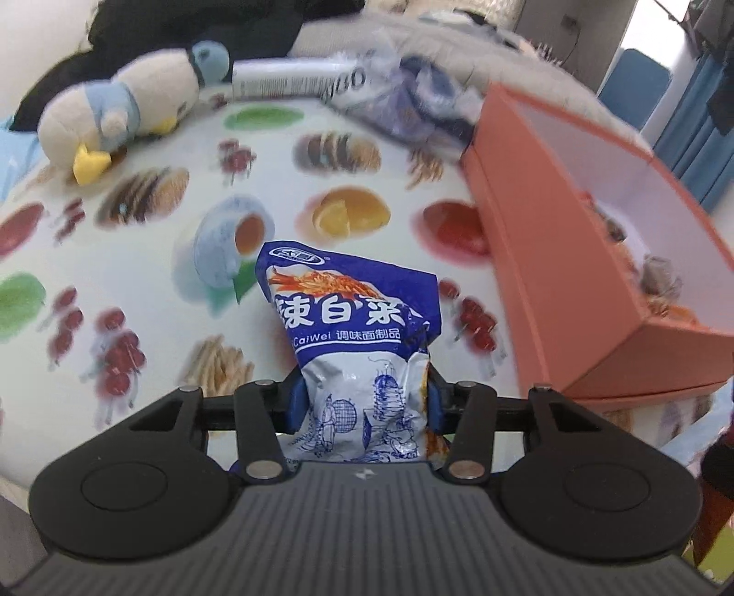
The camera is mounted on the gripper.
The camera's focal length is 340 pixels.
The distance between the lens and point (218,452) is 163 mm.
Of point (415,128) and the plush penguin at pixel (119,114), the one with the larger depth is point (415,128).
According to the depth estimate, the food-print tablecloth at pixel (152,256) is 244 mm from the camera.
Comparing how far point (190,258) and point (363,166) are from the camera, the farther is point (363,166).
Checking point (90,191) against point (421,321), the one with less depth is point (421,321).
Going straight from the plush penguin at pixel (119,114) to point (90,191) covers 92 mm.
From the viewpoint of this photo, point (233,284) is 241 mm away.
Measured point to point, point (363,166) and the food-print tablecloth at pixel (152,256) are 238 mm apart.
